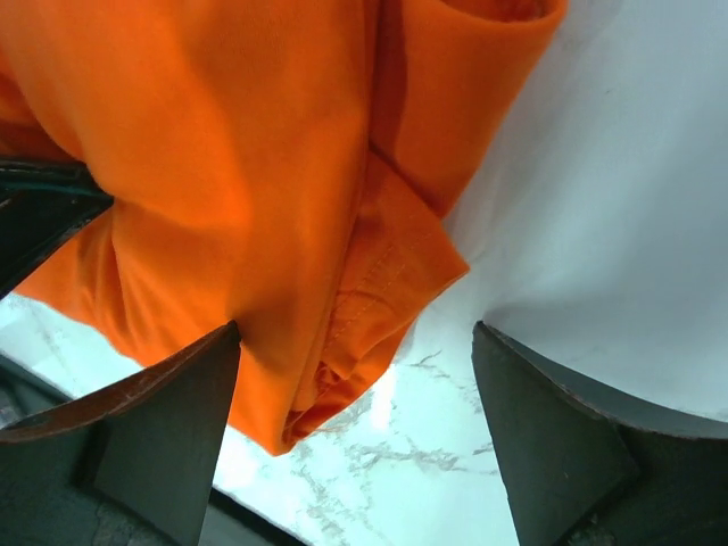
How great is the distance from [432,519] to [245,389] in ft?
0.416

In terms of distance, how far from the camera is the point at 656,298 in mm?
119

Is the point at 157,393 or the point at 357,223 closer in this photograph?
the point at 157,393

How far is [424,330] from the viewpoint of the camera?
16.3 centimetres

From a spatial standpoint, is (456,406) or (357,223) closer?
(357,223)

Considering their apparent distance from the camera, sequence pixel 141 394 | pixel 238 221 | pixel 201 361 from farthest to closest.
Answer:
1. pixel 238 221
2. pixel 201 361
3. pixel 141 394

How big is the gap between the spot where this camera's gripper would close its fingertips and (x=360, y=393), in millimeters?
30

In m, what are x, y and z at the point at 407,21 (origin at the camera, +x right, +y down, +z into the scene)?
(0.010, -0.057, 0.099)

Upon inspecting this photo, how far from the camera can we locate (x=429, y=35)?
98 millimetres

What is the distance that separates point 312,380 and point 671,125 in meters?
0.123

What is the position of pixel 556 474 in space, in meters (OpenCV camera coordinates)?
(0.039, 0.040, 0.089)

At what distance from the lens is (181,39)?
0.355ft

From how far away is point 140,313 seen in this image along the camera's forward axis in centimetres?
17.4

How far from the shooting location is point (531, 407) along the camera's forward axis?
3.97 inches

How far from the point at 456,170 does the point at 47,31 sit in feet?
0.404

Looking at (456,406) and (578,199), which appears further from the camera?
(456,406)

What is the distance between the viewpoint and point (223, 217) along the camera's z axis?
0.452 feet

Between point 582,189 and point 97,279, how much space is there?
0.184m

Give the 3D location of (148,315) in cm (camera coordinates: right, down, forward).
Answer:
(-8.3, 1.6, 17.2)

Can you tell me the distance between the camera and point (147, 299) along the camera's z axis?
0.168 metres

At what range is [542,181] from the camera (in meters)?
0.118

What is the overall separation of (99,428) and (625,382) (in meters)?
0.139

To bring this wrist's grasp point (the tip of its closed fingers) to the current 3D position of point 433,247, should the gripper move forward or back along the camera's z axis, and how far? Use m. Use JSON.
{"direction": "back", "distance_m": 0.025}

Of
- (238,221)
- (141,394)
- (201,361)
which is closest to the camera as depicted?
(141,394)

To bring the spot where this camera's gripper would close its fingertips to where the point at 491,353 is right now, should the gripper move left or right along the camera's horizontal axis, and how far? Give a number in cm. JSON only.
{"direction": "right", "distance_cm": 4.0}

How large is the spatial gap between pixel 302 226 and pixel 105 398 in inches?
2.48

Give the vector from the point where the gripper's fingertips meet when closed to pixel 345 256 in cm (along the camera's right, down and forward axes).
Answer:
(-0.3, -2.6, -1.9)
